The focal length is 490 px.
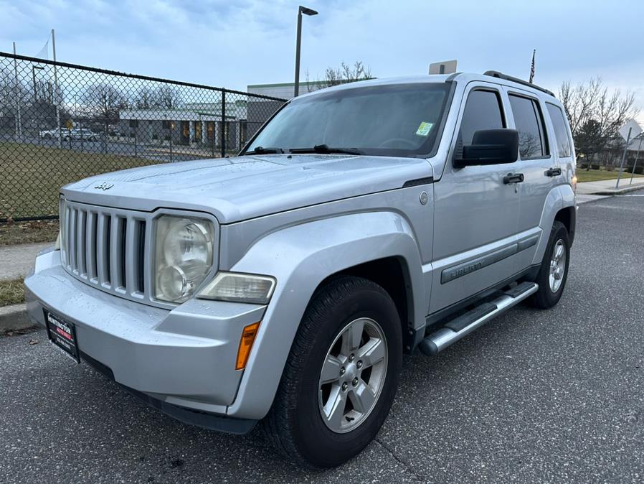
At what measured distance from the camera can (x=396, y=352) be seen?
8.25 ft

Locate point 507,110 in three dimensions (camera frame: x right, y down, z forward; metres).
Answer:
(1.39, -0.98, 3.67)

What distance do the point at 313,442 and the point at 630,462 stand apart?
1.61 meters

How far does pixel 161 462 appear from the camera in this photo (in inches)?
91.7

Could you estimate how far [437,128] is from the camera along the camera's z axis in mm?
2926

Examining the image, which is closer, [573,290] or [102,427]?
[102,427]

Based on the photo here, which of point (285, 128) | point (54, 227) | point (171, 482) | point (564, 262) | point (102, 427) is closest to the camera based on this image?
point (171, 482)

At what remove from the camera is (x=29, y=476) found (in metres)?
2.21

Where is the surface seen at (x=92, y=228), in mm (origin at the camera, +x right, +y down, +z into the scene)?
(-1086, -63, 2316)

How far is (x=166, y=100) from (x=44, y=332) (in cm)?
745

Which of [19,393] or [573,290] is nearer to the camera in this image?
[19,393]

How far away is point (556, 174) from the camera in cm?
433

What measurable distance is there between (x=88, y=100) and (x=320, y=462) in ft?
28.6

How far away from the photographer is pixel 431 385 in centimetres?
317

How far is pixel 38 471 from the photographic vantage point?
225 centimetres

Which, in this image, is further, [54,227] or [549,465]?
[54,227]

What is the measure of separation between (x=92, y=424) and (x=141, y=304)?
3.47 feet

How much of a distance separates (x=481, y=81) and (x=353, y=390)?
2.31 metres

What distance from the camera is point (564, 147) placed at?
477cm

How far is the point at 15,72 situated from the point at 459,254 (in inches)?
287

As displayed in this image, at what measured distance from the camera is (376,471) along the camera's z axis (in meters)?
2.31

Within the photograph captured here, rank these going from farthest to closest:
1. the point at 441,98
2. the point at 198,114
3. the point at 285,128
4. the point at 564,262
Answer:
the point at 198,114
the point at 564,262
the point at 285,128
the point at 441,98

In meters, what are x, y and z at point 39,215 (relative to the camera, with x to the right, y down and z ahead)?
(-4.30, -0.41, 7.47)
